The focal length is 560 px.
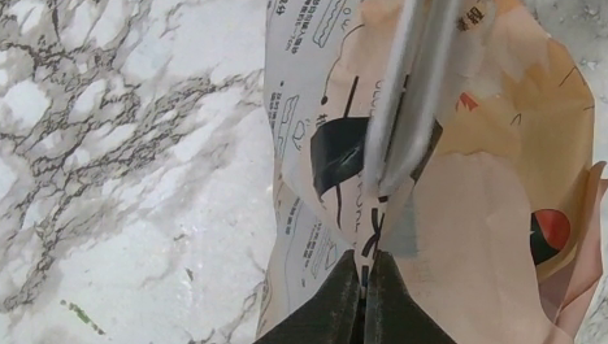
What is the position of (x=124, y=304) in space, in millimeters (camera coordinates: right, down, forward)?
(-90, 68, 303)

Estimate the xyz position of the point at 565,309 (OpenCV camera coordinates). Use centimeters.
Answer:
(8.3, 4.4, 16.7)

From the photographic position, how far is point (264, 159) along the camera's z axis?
29.2 centimetres

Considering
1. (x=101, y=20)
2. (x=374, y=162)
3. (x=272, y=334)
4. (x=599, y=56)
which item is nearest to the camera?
(x=272, y=334)

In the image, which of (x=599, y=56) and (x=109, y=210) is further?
(x=109, y=210)

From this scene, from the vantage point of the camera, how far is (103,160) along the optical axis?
0.991 feet

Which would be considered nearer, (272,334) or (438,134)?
(272,334)

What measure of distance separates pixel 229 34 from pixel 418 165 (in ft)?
0.59

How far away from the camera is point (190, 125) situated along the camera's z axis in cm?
29.6

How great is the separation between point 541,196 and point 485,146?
26mm

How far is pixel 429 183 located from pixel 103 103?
0.19 m

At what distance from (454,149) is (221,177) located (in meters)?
0.15

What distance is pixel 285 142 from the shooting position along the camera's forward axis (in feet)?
0.62

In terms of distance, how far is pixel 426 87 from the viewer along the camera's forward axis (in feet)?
0.43

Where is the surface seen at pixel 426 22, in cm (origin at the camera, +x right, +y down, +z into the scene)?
(2.9, -3.5, 13.1)

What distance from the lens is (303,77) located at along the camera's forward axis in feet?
0.62

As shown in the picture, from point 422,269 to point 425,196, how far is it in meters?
0.02

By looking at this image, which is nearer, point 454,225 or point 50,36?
point 454,225

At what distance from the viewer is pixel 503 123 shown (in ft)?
0.60

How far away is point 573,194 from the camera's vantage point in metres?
0.18

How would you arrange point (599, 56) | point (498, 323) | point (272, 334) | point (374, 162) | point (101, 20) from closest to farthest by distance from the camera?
point (272, 334) → point (374, 162) → point (498, 323) → point (599, 56) → point (101, 20)

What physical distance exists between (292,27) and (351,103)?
0.07 meters

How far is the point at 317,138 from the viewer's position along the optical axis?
0.14m
